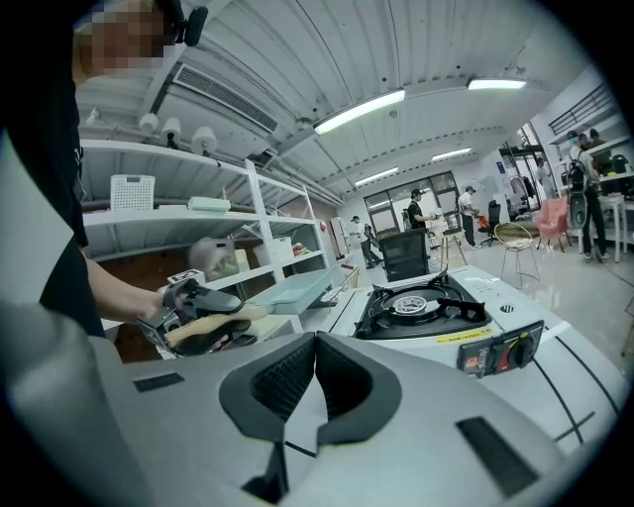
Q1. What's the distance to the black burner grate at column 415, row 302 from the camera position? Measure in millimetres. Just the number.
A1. 267

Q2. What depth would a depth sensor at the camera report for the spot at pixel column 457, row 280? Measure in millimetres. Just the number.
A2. 262

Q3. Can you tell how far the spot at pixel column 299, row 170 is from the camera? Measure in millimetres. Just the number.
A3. 2834

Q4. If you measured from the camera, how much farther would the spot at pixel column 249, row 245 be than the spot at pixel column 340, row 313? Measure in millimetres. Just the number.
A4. 1063

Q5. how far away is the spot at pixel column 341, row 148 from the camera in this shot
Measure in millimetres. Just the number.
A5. 2593

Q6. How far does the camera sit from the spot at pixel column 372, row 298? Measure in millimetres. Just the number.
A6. 354

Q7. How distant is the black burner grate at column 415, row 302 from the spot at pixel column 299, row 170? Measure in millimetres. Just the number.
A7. 3202

